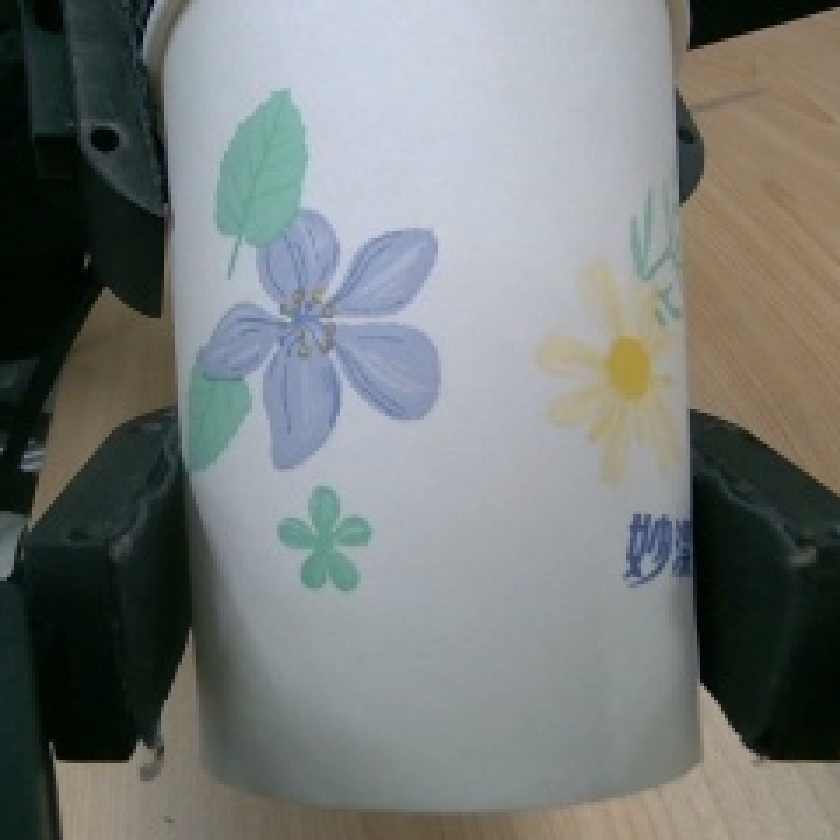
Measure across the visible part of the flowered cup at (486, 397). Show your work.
Actual size ≈ 5.3 cm
Edges: (182, 412), (682, 389)
Size in pixels = √((682 − 182)² + (412 − 389)²) = 501 px
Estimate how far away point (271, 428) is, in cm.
7.5
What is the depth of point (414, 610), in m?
0.070
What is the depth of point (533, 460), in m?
0.071
